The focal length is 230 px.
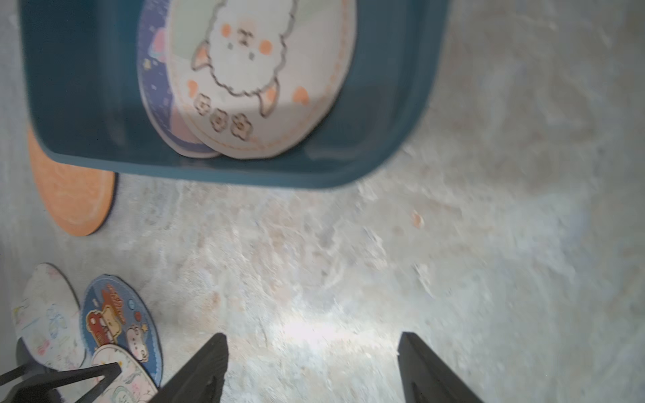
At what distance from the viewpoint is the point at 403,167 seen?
17.1 centimetres

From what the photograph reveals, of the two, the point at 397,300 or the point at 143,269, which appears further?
the point at 143,269

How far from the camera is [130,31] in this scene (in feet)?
0.821

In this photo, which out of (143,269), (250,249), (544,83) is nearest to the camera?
(544,83)

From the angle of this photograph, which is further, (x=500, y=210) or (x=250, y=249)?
(x=250, y=249)

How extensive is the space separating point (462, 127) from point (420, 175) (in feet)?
0.128

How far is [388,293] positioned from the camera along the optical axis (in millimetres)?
184

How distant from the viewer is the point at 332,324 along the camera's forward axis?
0.676ft

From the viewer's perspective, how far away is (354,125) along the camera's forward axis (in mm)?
173

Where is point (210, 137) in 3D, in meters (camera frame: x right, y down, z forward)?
(-0.100, -0.065, 0.216)

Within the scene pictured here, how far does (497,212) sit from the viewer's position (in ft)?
0.500

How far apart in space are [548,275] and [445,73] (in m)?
0.141

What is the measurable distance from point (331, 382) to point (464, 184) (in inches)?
7.80

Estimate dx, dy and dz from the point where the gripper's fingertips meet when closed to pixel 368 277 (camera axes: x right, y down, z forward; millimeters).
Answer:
(45, 2, 94)

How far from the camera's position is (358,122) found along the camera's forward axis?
6.77 inches

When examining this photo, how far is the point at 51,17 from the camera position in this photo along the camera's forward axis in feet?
0.716

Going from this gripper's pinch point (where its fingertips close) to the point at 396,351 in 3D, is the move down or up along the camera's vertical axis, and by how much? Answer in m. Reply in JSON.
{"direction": "down", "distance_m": 0.059}

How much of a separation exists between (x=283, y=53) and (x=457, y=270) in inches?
8.04

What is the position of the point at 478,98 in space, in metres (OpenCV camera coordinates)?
(0.109, -0.069, 0.149)

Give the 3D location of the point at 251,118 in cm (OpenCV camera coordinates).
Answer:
(-5.5, -7.4, 19.7)

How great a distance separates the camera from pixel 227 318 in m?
0.253

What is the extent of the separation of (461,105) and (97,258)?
1.577ft

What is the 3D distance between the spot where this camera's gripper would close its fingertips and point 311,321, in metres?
0.128

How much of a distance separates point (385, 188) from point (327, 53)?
0.105 metres

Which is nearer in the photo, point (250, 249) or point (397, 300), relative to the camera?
point (397, 300)

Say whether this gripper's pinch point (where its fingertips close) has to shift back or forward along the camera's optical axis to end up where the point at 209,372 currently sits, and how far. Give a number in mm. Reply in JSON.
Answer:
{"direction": "back", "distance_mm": 19}

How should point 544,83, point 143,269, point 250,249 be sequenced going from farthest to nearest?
1. point 143,269
2. point 250,249
3. point 544,83
